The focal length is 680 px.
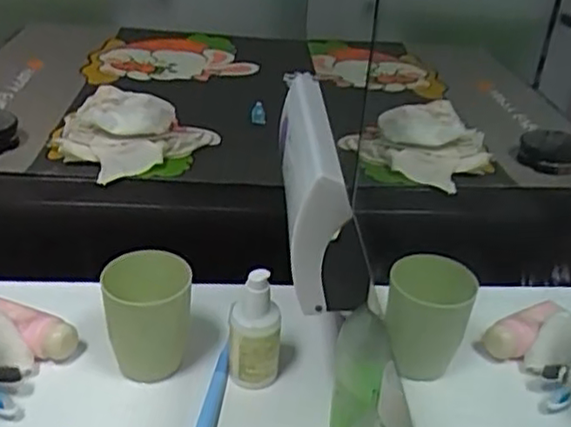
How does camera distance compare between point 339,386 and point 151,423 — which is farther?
point 151,423

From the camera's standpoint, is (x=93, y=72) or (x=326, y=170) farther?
(x=93, y=72)

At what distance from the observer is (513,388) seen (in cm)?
65.4

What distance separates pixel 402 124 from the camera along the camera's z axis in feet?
2.762

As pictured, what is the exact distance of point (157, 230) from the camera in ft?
2.659

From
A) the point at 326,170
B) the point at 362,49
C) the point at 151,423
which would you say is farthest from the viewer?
the point at 362,49

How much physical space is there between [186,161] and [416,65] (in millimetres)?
595

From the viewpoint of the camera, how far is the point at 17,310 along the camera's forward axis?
0.665 meters

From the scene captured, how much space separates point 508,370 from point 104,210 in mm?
482

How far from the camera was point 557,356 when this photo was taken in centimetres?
69.4

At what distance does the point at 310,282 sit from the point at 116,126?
0.386 meters

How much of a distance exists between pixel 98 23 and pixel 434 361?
0.954m

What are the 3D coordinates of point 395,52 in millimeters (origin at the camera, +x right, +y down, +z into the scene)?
(217, -318, 1318)

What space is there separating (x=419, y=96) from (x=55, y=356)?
0.720 m

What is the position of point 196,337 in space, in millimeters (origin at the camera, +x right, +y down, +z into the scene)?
(-89, 124, 684)

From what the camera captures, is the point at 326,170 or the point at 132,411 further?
the point at 132,411

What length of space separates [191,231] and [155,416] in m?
0.263

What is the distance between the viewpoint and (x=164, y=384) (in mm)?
629

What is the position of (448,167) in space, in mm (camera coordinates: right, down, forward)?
(205, -58, 840)

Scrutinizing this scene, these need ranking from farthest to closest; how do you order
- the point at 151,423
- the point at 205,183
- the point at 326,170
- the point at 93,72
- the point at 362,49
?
the point at 362,49 → the point at 93,72 → the point at 205,183 → the point at 151,423 → the point at 326,170

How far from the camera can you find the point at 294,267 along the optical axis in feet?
1.740

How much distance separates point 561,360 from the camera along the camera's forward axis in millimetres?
674

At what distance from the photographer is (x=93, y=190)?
30.89 inches
